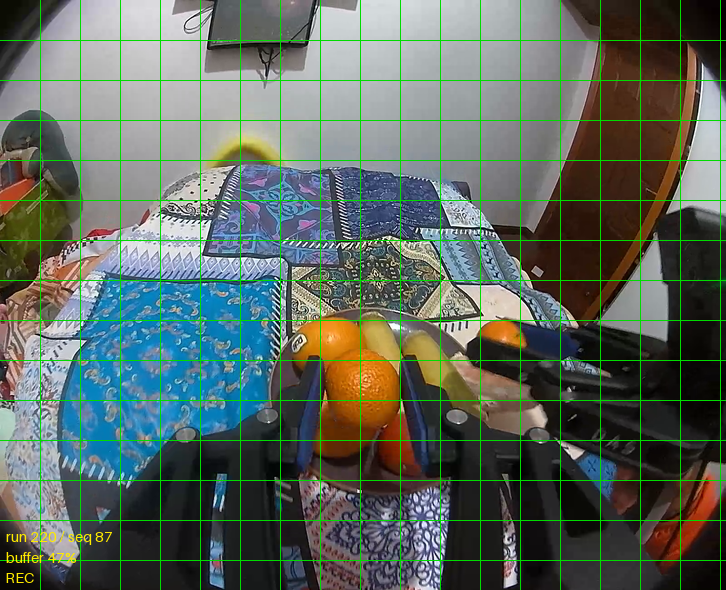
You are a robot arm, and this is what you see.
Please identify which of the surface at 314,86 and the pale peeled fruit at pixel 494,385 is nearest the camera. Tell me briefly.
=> The pale peeled fruit at pixel 494,385, it seems.
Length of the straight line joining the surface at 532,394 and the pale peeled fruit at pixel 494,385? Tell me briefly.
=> Looks like 120 mm.
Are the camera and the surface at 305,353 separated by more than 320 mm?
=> No.
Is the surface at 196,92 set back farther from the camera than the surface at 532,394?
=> Yes.
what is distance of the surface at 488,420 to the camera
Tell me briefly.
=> About 232 mm from the camera.
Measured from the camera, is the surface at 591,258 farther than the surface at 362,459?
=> Yes.
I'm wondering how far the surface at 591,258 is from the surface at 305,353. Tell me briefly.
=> My estimate is 2009 mm.
